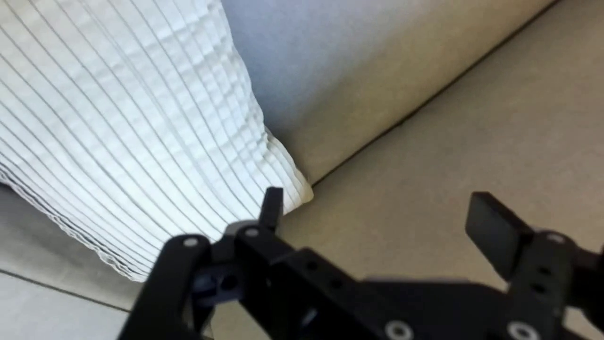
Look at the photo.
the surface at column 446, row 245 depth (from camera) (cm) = 40.3
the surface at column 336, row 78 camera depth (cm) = 47.1
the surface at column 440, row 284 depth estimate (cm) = 9.7
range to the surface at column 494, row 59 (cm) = 48.5
